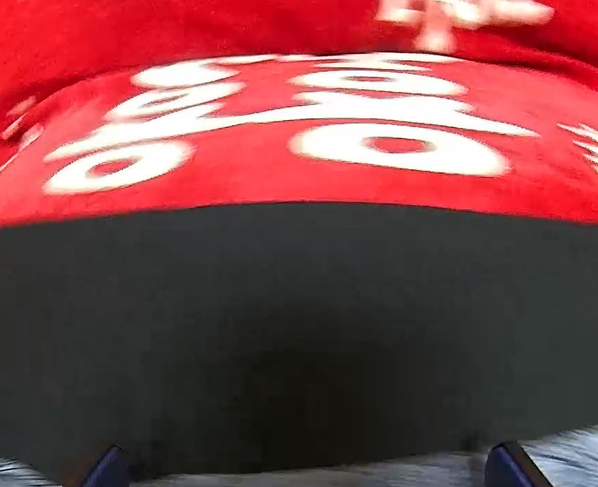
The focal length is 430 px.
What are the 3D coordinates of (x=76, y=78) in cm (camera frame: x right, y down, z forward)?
(-26.7, -21.3, 44.2)

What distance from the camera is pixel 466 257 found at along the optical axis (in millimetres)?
171

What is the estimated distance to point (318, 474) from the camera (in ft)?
0.402

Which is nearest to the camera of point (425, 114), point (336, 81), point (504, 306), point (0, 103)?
point (504, 306)

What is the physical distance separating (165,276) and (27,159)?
12.31 inches

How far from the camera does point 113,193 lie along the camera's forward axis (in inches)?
10.33

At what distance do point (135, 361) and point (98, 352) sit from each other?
0.019 metres

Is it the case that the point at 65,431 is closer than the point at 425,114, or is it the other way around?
the point at 65,431

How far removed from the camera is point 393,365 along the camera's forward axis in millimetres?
143

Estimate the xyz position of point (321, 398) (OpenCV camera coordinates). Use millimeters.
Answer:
(7, 52, 137)

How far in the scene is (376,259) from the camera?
6.78 inches

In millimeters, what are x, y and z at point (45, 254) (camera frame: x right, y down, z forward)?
(-134, 0, 198)

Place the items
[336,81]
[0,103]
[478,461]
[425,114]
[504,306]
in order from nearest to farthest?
[478,461] < [504,306] < [425,114] < [336,81] < [0,103]

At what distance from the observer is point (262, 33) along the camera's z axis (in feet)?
1.412

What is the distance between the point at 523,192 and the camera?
21.8 cm

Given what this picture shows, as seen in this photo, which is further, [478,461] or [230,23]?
[230,23]

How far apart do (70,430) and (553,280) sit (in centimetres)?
20.9

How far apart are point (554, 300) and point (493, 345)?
4.0 cm

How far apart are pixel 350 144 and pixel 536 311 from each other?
15.8 cm

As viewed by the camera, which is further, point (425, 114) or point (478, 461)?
point (425, 114)

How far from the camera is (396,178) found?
9.17 inches

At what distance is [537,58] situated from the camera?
41.0cm

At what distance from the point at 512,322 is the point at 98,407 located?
16.4cm
